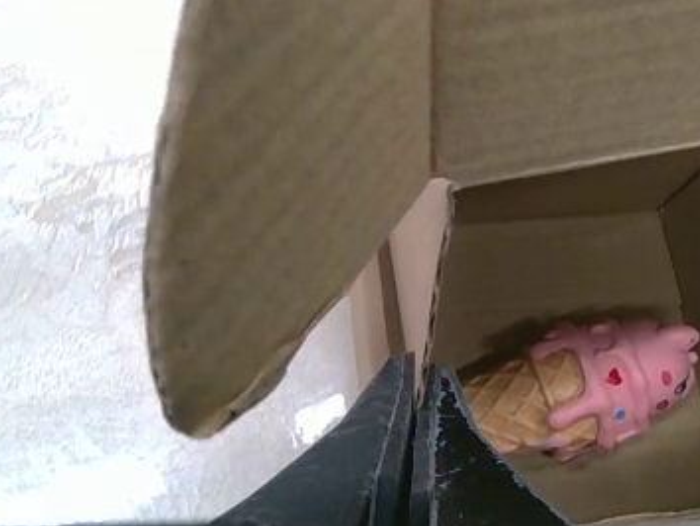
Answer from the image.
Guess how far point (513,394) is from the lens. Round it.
Roughly 21cm.

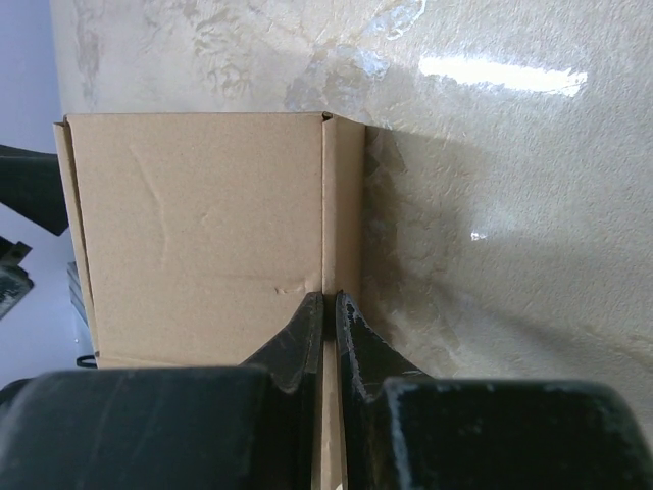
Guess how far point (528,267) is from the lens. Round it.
Roughly 14cm.

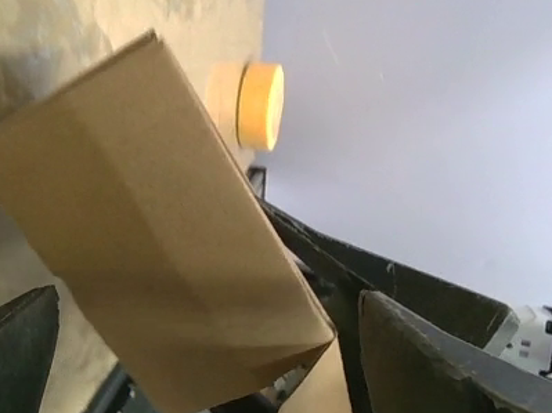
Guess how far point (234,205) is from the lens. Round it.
Roughly 15cm.

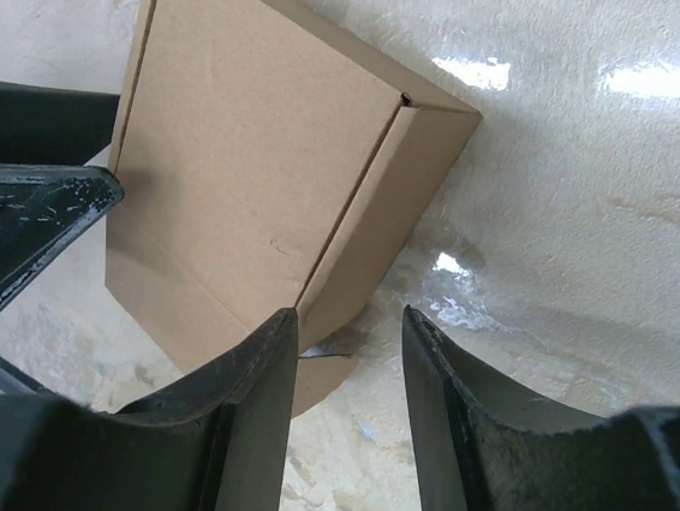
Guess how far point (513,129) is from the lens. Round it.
Roughly 17cm.

